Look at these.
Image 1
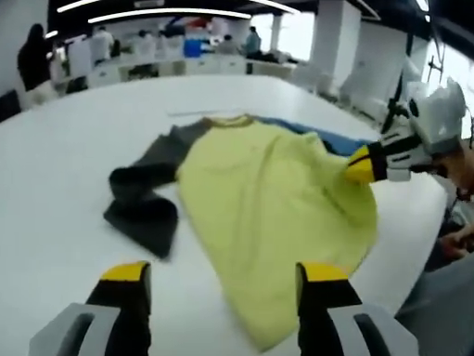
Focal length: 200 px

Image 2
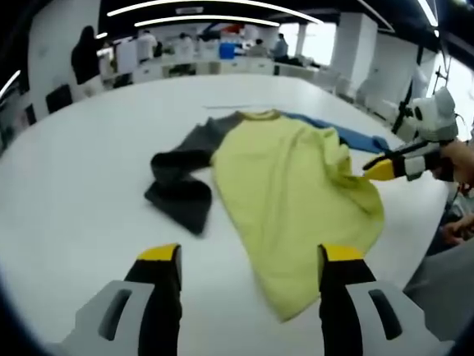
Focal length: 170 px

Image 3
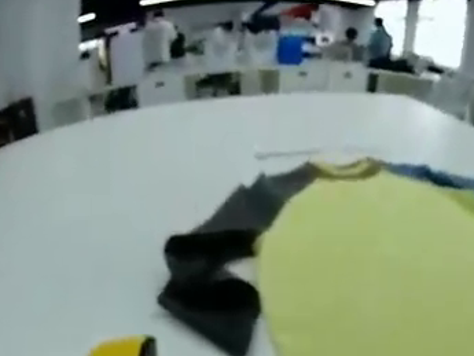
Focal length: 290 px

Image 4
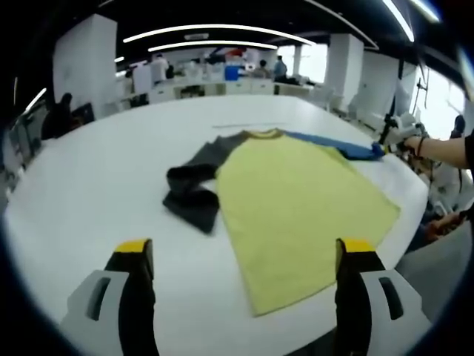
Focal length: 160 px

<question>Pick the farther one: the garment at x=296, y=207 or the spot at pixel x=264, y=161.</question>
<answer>The spot at pixel x=264, y=161 is deeper.</answer>
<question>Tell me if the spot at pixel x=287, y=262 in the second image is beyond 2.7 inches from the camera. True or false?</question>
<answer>true</answer>
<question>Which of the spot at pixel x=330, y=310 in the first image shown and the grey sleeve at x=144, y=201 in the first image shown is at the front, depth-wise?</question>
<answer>The closer one is the spot at pixel x=330, y=310 in the first image shown.</answer>
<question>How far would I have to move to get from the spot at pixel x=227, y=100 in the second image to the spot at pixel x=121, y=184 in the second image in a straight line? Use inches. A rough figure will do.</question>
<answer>I'd say 17 inches.</answer>
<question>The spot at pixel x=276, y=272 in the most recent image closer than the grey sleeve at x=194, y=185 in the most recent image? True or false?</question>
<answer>true</answer>
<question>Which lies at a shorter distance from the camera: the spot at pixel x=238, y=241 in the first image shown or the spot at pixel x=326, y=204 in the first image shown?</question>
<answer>That's the spot at pixel x=238, y=241 in the first image shown.</answer>
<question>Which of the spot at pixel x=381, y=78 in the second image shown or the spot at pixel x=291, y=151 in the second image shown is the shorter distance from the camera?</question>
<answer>the spot at pixel x=291, y=151 in the second image shown</answer>
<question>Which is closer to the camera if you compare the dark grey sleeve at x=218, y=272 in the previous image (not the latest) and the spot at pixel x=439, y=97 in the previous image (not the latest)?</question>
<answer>It looks like the dark grey sleeve at x=218, y=272 in the previous image (not the latest) is nearer.</answer>
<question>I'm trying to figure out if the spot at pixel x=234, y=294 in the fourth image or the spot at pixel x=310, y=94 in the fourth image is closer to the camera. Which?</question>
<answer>That's the spot at pixel x=234, y=294 in the fourth image.</answer>
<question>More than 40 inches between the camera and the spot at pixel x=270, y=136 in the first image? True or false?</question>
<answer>false</answer>
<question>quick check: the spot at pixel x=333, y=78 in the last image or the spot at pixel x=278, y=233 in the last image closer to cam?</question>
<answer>The spot at pixel x=278, y=233 in the last image.</answer>
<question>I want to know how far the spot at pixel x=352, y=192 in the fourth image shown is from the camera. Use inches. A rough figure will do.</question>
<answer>Somewhere near 11 inches.</answer>
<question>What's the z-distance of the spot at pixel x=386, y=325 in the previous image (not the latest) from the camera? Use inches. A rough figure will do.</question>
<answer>I'd say 8 inches.</answer>
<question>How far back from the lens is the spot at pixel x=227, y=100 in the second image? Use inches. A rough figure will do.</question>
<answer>The depth is 21 inches.</answer>
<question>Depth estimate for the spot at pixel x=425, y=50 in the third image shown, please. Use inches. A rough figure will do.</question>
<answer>174 inches, roughly.</answer>
